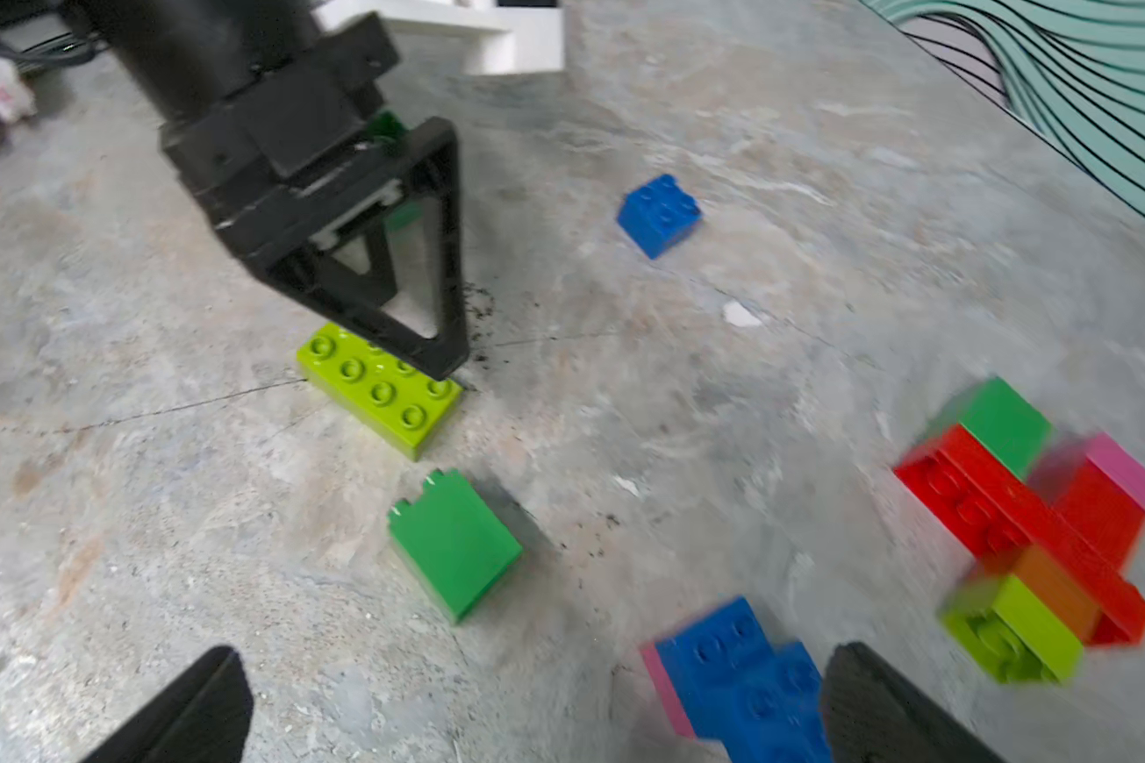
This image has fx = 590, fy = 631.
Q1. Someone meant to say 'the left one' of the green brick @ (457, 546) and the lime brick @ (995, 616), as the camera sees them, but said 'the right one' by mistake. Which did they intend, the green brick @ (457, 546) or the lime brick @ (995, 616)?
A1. the green brick

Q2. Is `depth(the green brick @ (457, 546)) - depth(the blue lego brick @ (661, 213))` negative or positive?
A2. negative

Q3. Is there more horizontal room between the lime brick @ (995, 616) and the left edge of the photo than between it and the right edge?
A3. yes

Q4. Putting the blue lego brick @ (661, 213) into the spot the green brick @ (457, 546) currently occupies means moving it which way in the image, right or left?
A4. left

